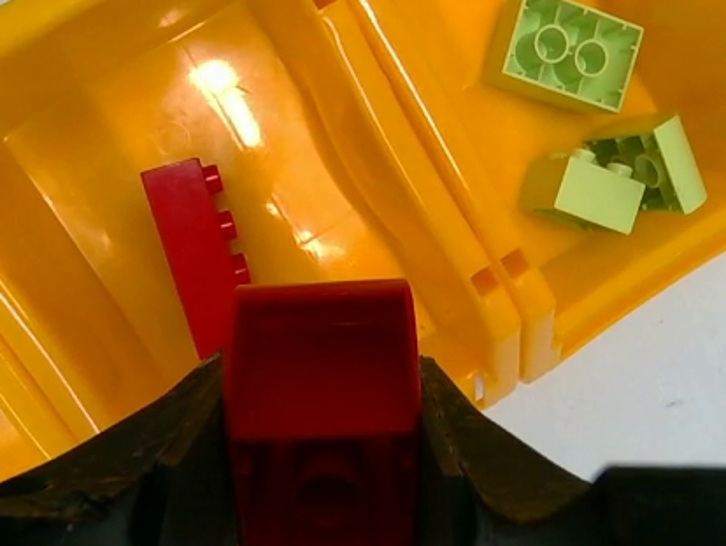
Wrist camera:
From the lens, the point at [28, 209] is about 219 mm away.
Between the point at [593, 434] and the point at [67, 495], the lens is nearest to the point at [67, 495].
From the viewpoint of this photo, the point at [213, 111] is 247 mm away.
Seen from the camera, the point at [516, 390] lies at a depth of 285 mm.
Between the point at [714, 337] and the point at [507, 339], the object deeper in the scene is the point at [714, 337].
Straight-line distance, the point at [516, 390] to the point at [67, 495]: 236 mm.
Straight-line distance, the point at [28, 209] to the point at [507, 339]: 155 mm.
